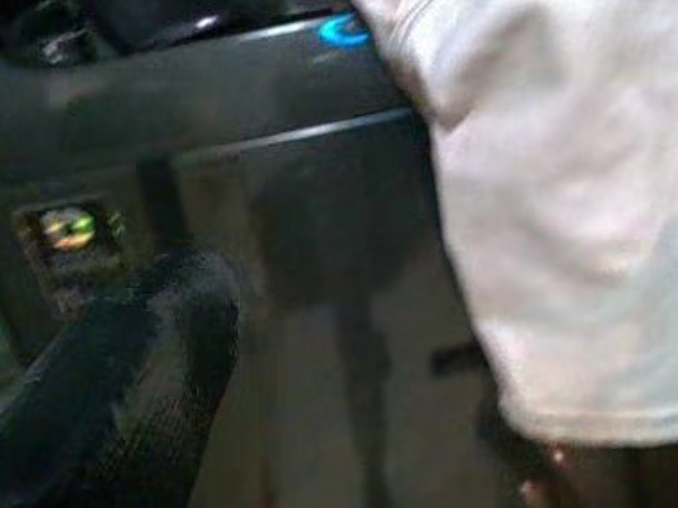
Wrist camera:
(1) The surface at [231, 303] — depth?
Solution: 0.103 m
(2) Is the surface at [313, 457] nearer the camera than the surface at [514, 270], or is it the reverse?
Solution: the surface at [514, 270]
(3) what is distance of the surface at [458, 356] to the camera
Solution: 0.422 m
